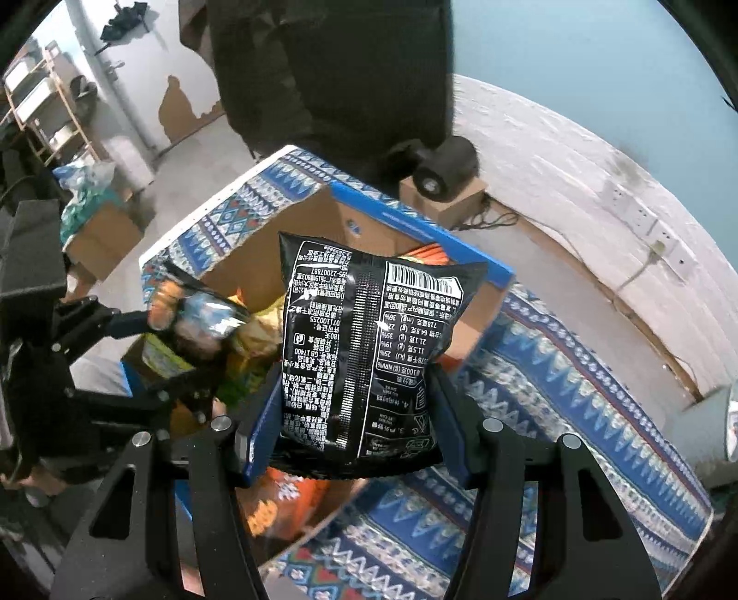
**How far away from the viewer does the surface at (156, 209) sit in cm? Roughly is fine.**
122 cm

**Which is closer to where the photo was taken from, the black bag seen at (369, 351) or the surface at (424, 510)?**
The black bag seen at (369, 351)

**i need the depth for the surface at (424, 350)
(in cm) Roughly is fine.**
10 cm

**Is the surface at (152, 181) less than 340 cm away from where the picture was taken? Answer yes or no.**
Yes

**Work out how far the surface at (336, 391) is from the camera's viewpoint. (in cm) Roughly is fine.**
9 cm

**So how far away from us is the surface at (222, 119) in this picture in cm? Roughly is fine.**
173 cm

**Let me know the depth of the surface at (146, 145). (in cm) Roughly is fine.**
155 cm

